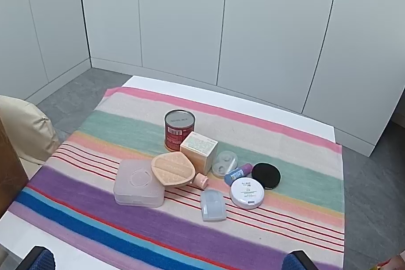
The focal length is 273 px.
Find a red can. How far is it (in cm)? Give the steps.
Pixel: (179, 130)
Edge pixels: (164, 130), (193, 130)
Apparent span = 193 - 164 = 29 px
True span ≈ 5.2 cm
Depth = focal length · true span / apparent span = 273 · 5.2 / 29 = 49.0 cm
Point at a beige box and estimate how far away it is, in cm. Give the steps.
Pixel: (198, 151)
Edge pixels: (180, 145), (213, 159)
Apparent span = √((213 - 180)² + (159 - 145)²) = 36 px
True span ≈ 6.0 cm
Depth = focal length · true span / apparent span = 273 · 6.0 / 36 = 45.5 cm
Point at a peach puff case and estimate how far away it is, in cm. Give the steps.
Pixel: (171, 168)
Edge pixels: (153, 174), (193, 164)
Apparent span = √((193 - 153)² + (174 - 164)²) = 41 px
True span ≈ 6.5 cm
Depth = focal length · true span / apparent span = 273 · 6.5 / 41 = 43.3 cm
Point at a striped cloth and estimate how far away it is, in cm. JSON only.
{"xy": [165, 234], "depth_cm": 39.8}
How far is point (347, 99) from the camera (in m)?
1.043
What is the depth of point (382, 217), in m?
0.910
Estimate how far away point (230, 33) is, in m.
1.147
